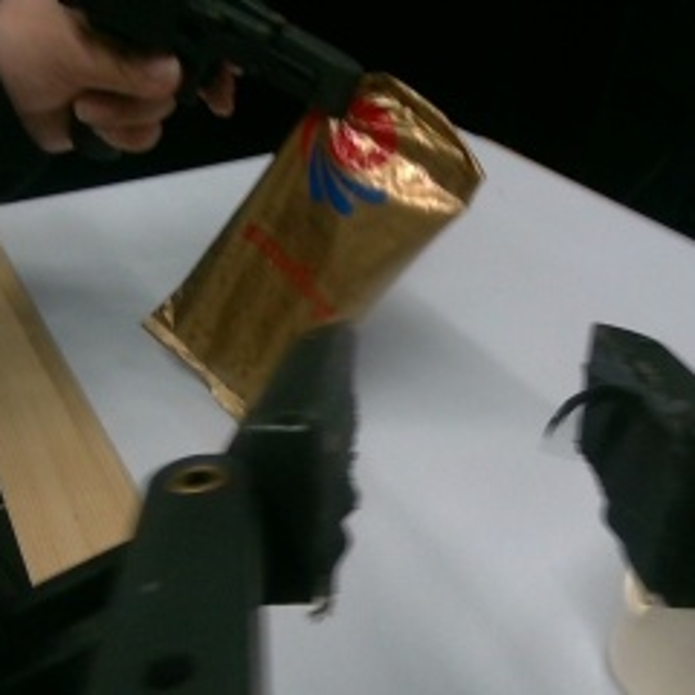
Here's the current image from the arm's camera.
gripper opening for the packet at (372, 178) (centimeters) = 8.6
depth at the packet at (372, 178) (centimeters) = 28.6
